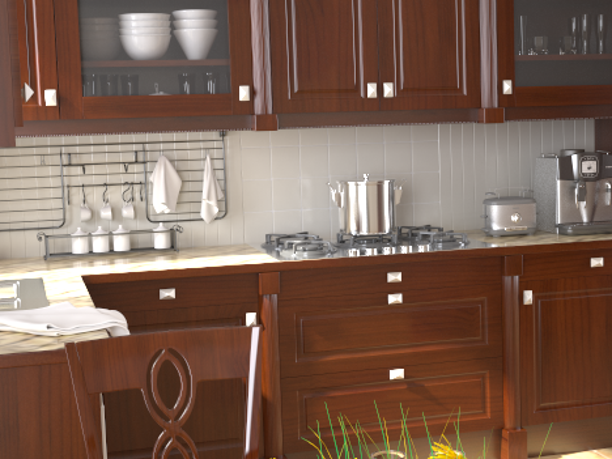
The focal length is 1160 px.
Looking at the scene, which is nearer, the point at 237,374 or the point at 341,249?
the point at 237,374

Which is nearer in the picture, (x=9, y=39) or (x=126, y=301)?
(x=9, y=39)

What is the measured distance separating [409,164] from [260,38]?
975 millimetres

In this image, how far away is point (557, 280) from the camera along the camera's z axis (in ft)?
13.9

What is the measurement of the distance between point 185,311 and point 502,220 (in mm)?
1299

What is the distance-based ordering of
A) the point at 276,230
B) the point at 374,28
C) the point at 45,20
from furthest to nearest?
the point at 276,230 → the point at 374,28 → the point at 45,20

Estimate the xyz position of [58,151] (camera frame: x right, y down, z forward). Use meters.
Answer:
(-0.91, -0.29, 4.31)

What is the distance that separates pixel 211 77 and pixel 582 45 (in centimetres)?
141

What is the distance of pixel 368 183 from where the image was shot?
4.21 meters

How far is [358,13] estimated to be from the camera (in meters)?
4.08

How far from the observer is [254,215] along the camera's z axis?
4.52 meters

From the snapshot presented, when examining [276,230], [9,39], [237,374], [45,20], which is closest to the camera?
[237,374]

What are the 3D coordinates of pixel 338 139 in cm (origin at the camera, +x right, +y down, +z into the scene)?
(13, -36, 457)

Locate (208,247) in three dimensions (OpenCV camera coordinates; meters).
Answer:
(-0.37, 0.07, 4.41)

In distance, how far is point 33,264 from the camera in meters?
4.08

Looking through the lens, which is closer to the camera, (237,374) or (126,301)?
(237,374)

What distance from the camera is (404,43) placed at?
162 inches

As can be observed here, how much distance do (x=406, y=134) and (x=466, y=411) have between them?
116 centimetres

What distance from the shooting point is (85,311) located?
2901 millimetres

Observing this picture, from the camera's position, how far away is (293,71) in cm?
404

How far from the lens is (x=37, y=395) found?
2559 mm

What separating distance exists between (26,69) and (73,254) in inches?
29.5

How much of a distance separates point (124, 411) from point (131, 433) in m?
0.08
